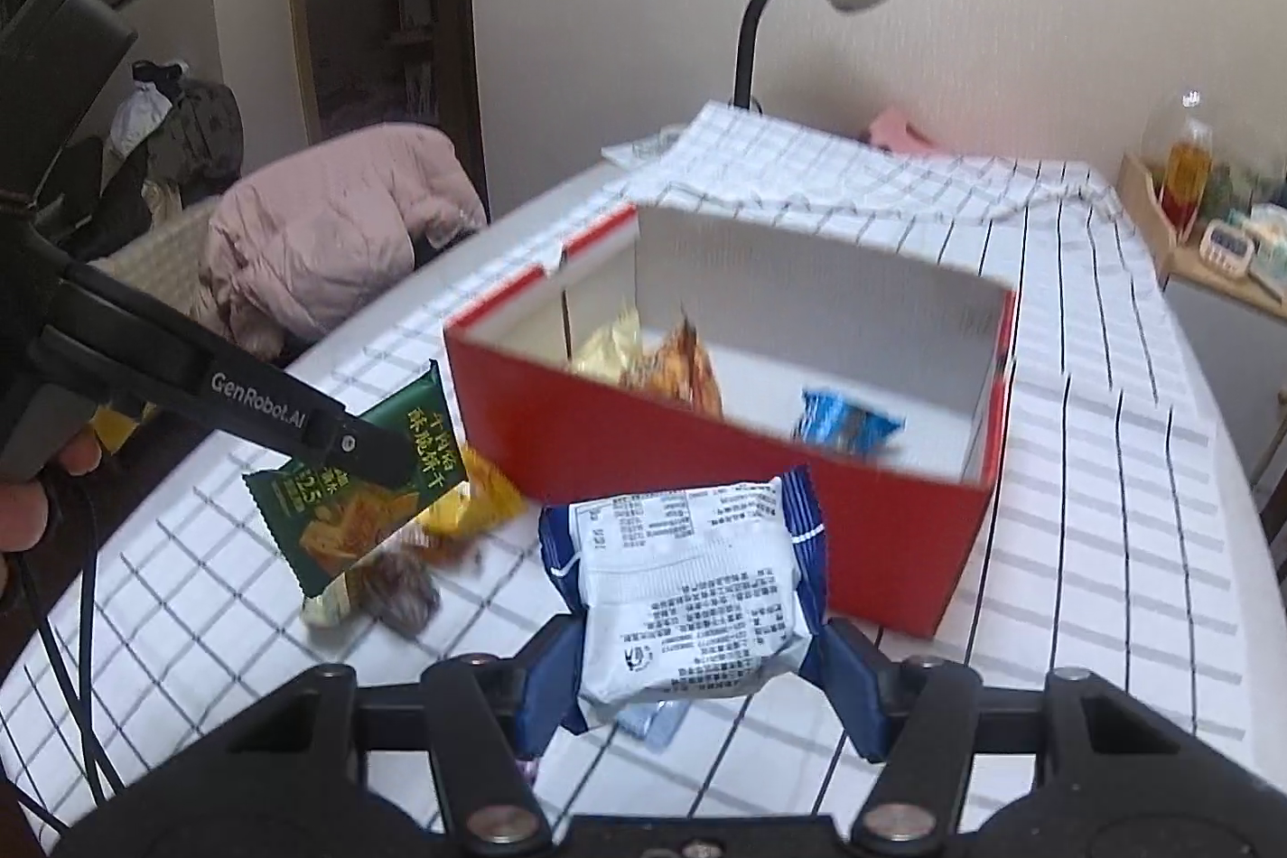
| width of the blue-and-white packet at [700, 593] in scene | 0.055 m. |
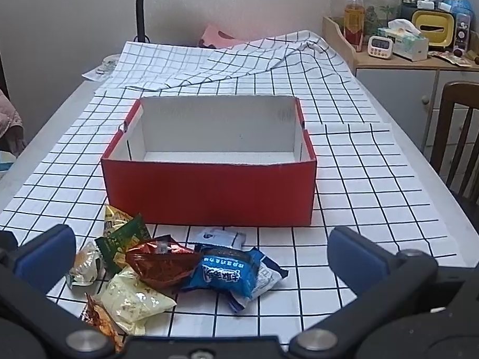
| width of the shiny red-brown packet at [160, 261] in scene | 0.065 m. |
